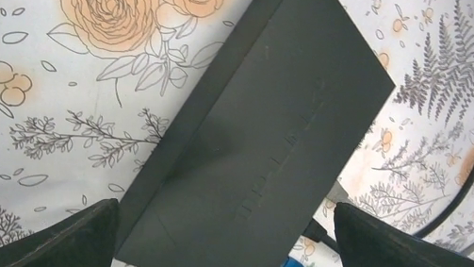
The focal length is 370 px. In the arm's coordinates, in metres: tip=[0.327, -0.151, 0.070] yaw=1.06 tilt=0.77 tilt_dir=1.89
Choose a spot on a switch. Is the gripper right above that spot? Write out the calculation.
Switch: pixel (265, 124)
Going straight down, the gripper lands at: (195, 188)
Error right in the picture: about 0.038 m
Error up in the picture: about 0.026 m
Picture right, in the arm's axes = (cos(yaw), sin(yaw)) = (cos(1.06), sin(1.06)) = (0.489, 0.872)
Picture up, in the arm's axes = (-sin(yaw), cos(yaw)) = (-0.872, 0.489)
Move = error right * picture right + error up * picture up = 0.038 * (0.489, 0.872) + 0.026 * (-0.872, 0.489) = (-0.004, 0.046) m
Goal = tip + move = (0.327, -0.151) + (-0.004, 0.046) = (0.323, -0.105) m
Length of the move = sqrt((-0.004)^2 + 0.046^2) = 0.046 m
Lined up (within 0.02 m)? 0.046 >= 0.02, so no
